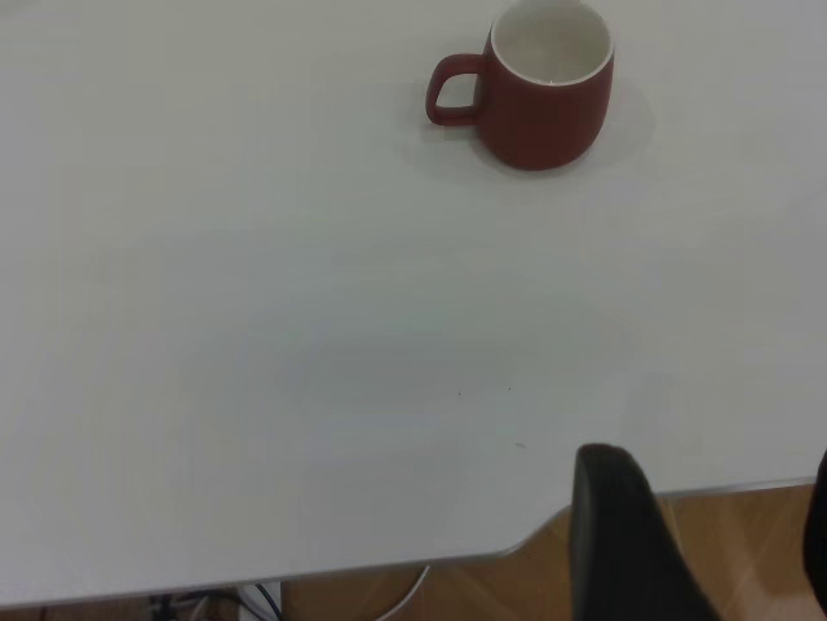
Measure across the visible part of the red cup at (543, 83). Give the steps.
Physical size ~ 9.5 cm
Edge pixels: (483, 48), (604, 118)
Size in the image = sqrt((604 - 483)**2 + (118 - 48)**2) = 140 px
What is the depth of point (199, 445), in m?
0.469
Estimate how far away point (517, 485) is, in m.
0.462
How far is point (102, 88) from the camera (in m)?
0.583
